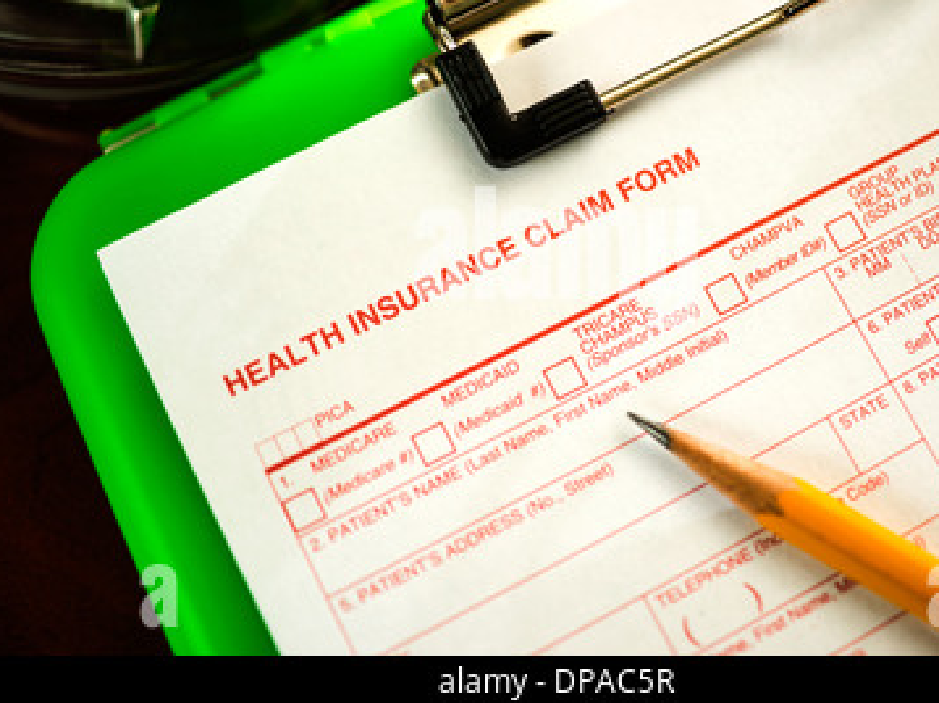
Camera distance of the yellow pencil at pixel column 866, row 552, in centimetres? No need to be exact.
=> 15 cm
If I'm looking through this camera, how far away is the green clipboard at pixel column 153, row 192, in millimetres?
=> 156 mm
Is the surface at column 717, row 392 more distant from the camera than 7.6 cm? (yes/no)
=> yes
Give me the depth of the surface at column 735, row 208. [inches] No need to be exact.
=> 6 in
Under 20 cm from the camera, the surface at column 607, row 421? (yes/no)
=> yes
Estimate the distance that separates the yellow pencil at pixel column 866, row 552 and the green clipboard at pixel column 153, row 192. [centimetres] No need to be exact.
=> 10 cm
